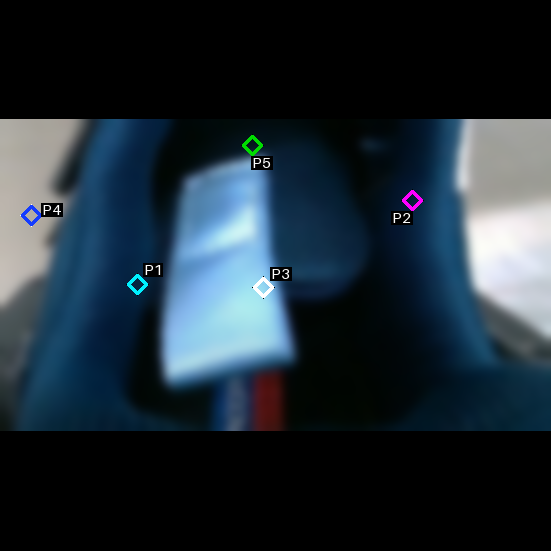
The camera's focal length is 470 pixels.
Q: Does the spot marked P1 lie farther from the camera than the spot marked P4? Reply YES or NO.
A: NO.
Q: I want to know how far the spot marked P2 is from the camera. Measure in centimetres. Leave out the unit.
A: 7.7
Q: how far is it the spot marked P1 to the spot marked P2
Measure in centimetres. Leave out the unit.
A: 4.4
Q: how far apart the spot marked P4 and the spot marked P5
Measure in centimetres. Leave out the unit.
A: 13.2
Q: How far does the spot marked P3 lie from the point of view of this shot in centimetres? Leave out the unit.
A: 7.3
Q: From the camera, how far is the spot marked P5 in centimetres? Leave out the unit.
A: 8.5
